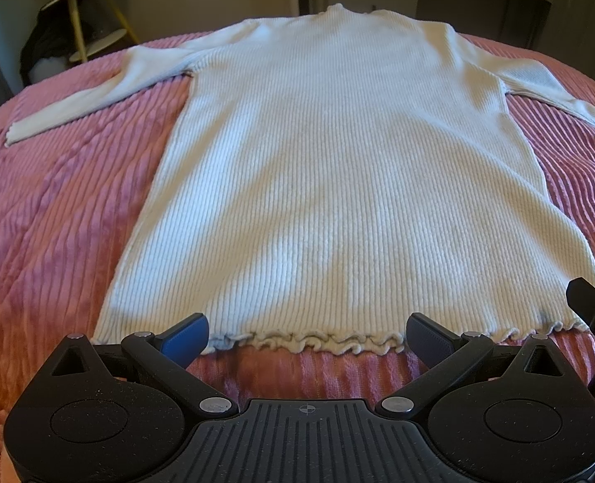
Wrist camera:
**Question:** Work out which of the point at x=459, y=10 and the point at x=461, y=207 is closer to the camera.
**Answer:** The point at x=461, y=207.

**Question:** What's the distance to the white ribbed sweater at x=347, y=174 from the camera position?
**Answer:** About 229 mm.

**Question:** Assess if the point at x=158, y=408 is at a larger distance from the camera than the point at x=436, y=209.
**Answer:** No.

